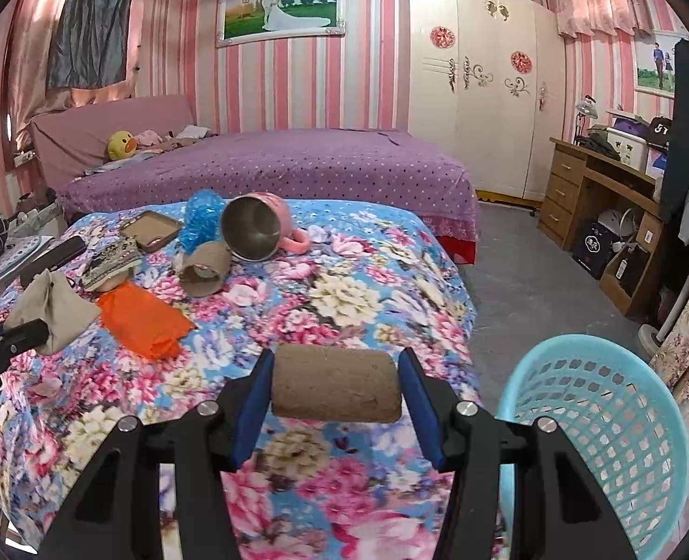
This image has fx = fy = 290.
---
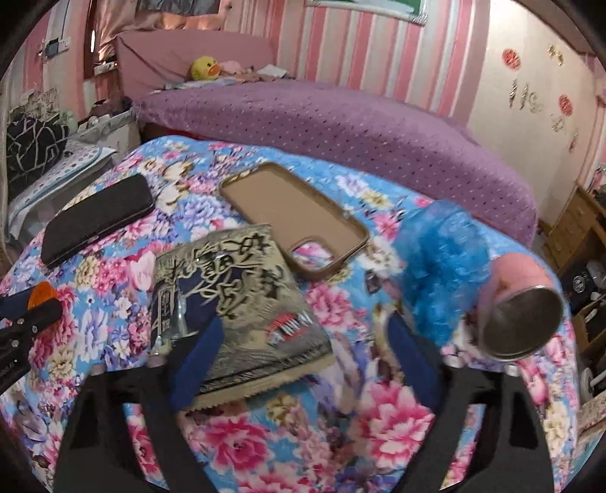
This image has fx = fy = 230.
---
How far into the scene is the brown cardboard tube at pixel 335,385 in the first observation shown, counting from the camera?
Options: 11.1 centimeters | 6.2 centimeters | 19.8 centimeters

11.1 centimeters

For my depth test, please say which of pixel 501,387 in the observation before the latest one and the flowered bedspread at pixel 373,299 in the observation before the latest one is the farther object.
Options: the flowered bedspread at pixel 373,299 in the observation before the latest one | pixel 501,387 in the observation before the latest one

pixel 501,387 in the observation before the latest one

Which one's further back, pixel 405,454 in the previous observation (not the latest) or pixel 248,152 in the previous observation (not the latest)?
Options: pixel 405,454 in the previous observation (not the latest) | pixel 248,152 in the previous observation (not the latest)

pixel 248,152 in the previous observation (not the latest)

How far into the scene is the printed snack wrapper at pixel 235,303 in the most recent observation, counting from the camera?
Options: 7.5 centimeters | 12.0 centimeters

12.0 centimeters

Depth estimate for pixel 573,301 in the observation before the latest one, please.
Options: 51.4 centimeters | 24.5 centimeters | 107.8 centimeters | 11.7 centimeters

107.8 centimeters

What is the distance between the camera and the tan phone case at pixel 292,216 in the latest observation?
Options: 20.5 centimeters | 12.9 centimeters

20.5 centimeters

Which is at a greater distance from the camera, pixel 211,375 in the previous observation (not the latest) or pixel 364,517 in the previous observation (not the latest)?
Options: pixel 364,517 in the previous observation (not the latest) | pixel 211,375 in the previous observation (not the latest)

pixel 211,375 in the previous observation (not the latest)

